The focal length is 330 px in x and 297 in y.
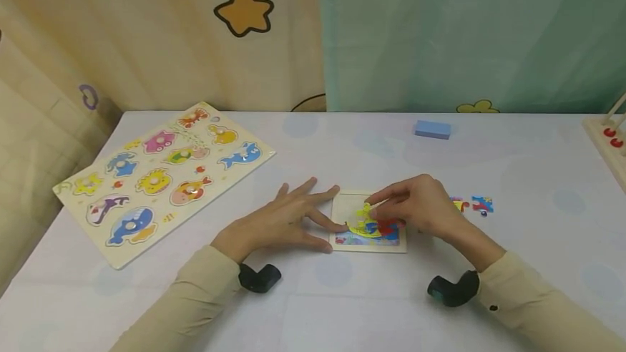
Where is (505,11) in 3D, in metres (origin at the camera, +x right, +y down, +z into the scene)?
(0.282, -0.266, 0.446)

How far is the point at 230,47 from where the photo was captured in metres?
0.561

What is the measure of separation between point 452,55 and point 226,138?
1.401 ft

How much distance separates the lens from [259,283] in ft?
1.442

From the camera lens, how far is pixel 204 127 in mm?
642

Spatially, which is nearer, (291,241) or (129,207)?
(291,241)

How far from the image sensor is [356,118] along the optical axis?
2.100 ft

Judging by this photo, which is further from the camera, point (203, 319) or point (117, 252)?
point (117, 252)

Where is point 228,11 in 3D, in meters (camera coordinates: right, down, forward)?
(-0.123, -0.267, 0.481)

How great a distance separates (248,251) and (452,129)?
16.40 inches

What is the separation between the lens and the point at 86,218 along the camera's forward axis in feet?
1.802

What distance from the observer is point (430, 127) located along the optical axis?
0.587m

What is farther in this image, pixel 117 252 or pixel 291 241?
pixel 117 252

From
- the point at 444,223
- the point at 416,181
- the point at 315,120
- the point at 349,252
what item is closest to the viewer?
the point at 444,223

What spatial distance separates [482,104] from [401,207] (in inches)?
13.72

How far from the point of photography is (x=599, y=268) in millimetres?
418

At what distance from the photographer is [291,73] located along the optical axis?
598mm

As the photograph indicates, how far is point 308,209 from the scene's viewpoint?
0.451 m

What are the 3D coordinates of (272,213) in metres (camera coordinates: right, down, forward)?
(-0.051, 0.053, 0.442)

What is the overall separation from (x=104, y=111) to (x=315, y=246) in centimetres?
58.0

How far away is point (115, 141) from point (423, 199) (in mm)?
558

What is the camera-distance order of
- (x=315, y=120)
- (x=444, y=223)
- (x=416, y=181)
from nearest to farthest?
(x=444, y=223)
(x=416, y=181)
(x=315, y=120)

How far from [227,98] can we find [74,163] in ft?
0.974
